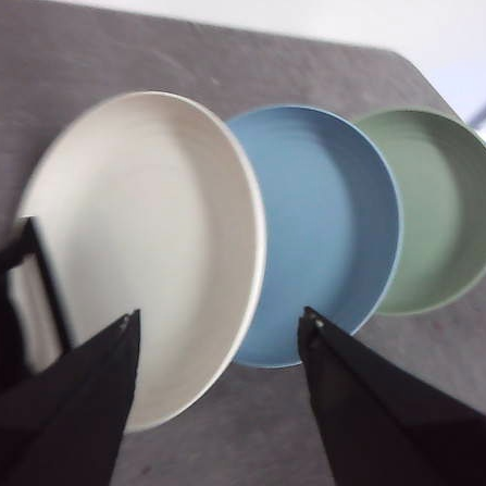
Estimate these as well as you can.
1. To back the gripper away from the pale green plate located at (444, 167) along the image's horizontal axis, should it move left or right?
left
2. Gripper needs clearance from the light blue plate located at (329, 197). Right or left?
left
